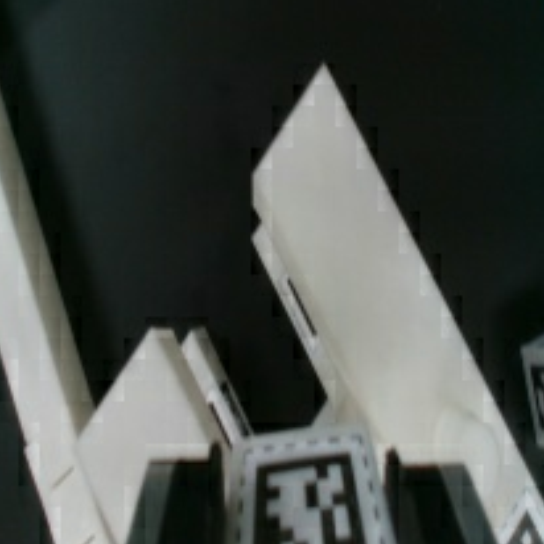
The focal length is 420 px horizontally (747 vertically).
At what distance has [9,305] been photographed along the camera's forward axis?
0.195m

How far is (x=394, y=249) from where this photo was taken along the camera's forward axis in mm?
128

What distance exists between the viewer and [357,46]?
239 mm

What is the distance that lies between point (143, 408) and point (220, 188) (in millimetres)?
120

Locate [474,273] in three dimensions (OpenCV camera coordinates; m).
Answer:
(0.113, 0.000, 0.233)

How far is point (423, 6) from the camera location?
242 mm

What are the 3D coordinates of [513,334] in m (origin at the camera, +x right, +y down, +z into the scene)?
(0.134, 0.019, 0.232)

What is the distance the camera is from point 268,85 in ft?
0.777

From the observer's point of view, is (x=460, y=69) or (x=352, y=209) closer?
(x=352, y=209)

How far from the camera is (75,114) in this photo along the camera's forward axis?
233 millimetres

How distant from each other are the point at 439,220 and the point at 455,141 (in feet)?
0.091

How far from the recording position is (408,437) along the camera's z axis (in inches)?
4.95

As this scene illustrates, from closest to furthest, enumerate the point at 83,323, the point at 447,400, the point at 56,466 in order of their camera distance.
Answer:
the point at 447,400 → the point at 56,466 → the point at 83,323

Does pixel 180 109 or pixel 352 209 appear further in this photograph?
pixel 180 109

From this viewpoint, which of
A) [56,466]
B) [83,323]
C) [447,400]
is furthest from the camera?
[83,323]

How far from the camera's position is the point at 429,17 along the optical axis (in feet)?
0.793

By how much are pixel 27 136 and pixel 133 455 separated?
160 mm

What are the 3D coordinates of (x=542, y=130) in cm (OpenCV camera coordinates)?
(15.6, -4.6, 24.0)

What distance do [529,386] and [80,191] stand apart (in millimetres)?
254

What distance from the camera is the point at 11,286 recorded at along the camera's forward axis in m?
0.195

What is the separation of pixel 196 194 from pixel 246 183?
0.028 m

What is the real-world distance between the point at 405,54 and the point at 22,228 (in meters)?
0.209

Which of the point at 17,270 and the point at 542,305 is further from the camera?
the point at 542,305
